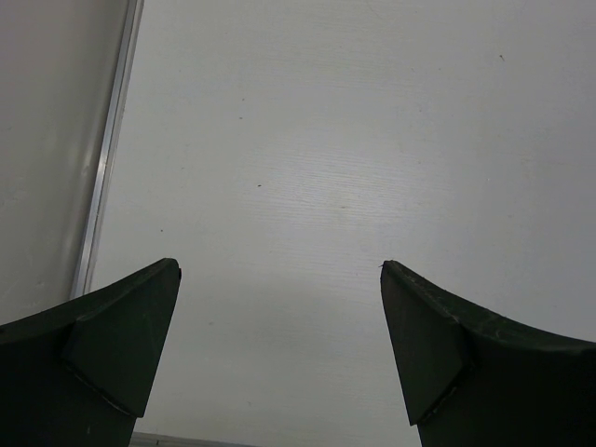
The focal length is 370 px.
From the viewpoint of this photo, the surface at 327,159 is 47.1 cm away.
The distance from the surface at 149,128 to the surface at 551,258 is 54.0 cm.
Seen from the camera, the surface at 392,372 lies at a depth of 43.3 cm.
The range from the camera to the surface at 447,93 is 48.3 cm.
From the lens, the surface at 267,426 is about 42.5 cm away.
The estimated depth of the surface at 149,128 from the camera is 48.0 cm.
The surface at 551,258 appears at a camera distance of 45.1 cm.
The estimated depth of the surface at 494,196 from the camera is 46.3 cm.
